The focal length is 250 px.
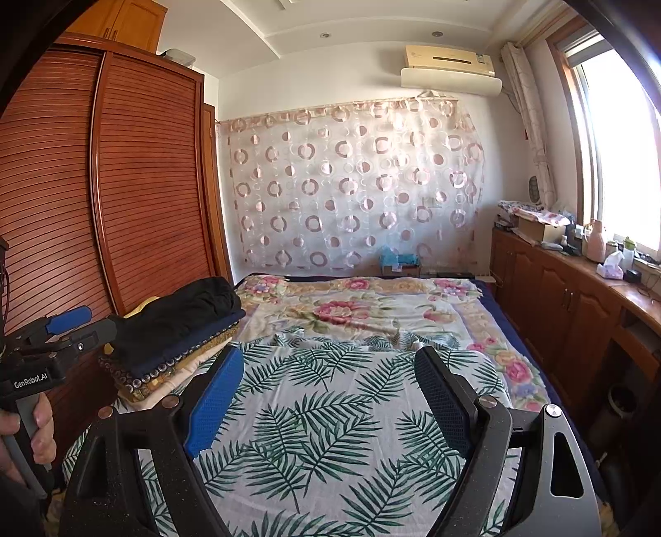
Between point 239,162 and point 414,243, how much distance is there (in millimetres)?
1691

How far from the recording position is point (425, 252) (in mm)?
2009

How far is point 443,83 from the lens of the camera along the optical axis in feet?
4.698

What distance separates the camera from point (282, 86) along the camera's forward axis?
1751 mm

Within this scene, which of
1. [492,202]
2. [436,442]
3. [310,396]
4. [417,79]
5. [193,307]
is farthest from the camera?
[492,202]

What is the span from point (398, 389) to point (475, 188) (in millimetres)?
2001

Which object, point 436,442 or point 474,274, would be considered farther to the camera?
point 474,274

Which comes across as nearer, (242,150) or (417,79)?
(417,79)

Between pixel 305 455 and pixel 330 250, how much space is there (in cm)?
197.5

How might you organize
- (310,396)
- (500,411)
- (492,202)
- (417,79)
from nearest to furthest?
(500,411) → (310,396) → (417,79) → (492,202)

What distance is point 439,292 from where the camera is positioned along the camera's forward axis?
1.249m

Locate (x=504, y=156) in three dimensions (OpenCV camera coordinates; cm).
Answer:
(147.4, -107.0, 161.5)

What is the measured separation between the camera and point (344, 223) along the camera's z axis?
2068mm

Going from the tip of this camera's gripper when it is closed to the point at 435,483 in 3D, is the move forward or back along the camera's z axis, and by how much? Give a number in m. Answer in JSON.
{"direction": "forward", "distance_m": 0.058}

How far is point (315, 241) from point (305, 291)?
85.0 centimetres

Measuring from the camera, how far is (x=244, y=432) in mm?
278

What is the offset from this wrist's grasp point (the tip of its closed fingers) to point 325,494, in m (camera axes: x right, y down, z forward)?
(-0.007, 0.178, 0.064)

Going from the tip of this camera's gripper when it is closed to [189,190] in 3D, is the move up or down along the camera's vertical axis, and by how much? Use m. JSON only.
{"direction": "up", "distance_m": 0.509}

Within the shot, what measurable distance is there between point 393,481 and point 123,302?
3.351 feet

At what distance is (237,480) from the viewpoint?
208mm

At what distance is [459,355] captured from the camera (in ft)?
1.279

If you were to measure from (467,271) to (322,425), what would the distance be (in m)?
2.076

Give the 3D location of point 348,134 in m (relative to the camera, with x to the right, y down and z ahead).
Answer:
(0.143, -1.184, 1.808)

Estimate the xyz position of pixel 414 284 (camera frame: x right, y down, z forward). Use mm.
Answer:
(463, 11, 1367)

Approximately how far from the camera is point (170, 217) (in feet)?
3.294

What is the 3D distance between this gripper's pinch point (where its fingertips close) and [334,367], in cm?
29.3

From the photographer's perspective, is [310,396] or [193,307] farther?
[193,307]
